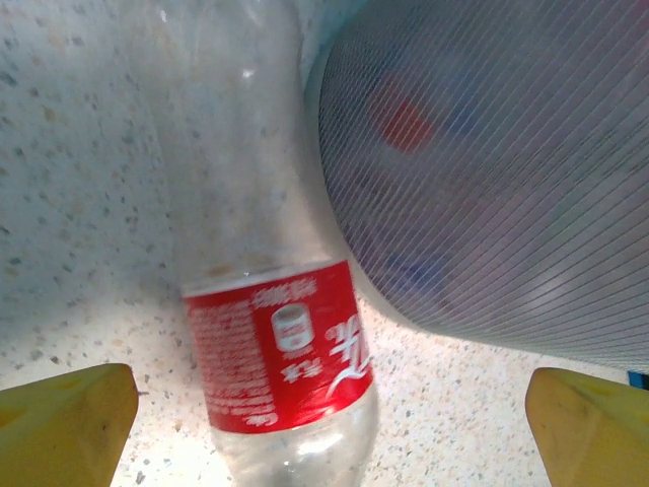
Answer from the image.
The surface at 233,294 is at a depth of 5 inches.
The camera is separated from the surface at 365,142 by 6 inches.
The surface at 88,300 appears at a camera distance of 5 inches.
